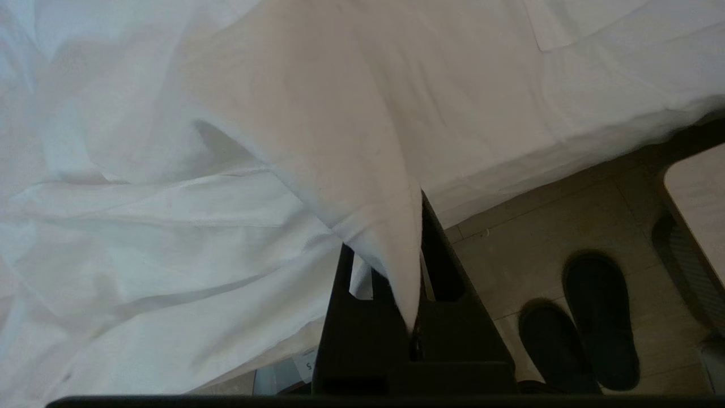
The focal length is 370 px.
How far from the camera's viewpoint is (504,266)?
2.960 ft

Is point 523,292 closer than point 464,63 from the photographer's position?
No

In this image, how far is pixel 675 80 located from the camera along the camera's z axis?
306 mm

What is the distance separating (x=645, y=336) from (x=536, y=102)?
77.3 cm

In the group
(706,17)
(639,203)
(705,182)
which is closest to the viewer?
(706,17)

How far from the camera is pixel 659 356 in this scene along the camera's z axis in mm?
797

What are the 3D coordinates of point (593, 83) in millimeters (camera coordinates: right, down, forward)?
(202, -106, 317)

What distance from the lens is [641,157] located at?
0.81 metres

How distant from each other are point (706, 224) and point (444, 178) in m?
0.24

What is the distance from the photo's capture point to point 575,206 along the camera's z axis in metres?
0.85

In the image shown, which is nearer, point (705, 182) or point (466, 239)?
point (705, 182)

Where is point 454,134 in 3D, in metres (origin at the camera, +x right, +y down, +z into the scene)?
(0.087, -0.066, 0.344)

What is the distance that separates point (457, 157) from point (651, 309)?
0.76 m

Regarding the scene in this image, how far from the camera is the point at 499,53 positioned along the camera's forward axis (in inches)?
12.83

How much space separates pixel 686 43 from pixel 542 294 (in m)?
0.69

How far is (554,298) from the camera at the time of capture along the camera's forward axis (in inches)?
34.08

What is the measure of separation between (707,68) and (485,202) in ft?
0.71

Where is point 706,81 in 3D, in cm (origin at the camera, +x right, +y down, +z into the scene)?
(28.8, -10.3, 30.4)

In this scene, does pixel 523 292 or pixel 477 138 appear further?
pixel 523 292

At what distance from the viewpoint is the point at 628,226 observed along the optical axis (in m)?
0.81

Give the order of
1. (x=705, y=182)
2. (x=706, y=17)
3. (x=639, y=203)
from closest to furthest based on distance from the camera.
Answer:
(x=706, y=17) < (x=705, y=182) < (x=639, y=203)

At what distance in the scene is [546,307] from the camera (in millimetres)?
861

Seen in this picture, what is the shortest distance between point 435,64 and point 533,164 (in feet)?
0.46
